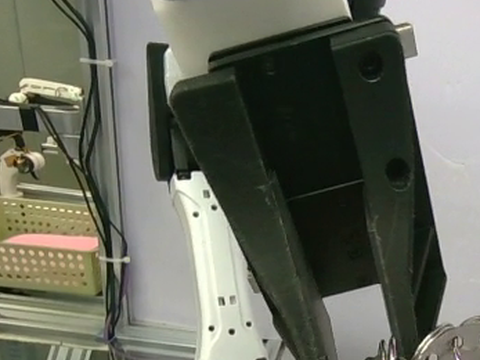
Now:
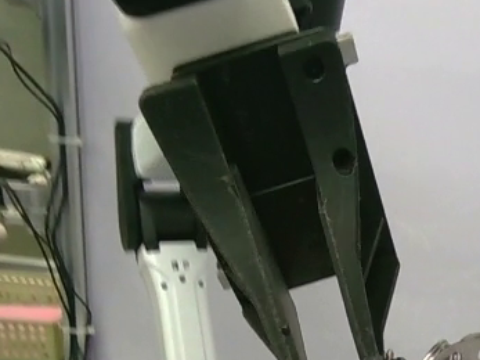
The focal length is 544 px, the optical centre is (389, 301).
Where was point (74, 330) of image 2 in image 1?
[110, 259]
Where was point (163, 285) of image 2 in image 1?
[195, 214]
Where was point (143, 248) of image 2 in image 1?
[175, 177]
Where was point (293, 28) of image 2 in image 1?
moved
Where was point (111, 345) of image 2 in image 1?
[146, 275]
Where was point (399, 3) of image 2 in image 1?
out of view
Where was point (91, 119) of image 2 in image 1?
[122, 39]
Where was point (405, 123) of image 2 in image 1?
[450, 46]
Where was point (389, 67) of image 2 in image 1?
out of view
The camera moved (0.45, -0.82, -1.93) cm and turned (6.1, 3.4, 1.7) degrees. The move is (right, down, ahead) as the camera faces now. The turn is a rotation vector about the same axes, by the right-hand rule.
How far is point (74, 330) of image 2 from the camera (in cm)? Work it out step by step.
Match in image 1: (110, 259)
Lens distortion: small
With the camera's turn undone = (110, 259) rotated by (-6.1, -3.4, -1.7) degrees = (68, 326)
Parallax in x = 68 − 74 = -6 px, too small to triangulate
Depth ≈ 76.2 cm
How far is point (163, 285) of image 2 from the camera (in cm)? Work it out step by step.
Match in image 1: (195, 214)
Lens distortion: small
With the camera's turn undone = (195, 214) rotated by (-6.1, -3.4, -1.7) degrees = (158, 278)
Parallax in y = 278 − 285 = -7 px, too small to triangulate
Depth ≈ 51.1 cm
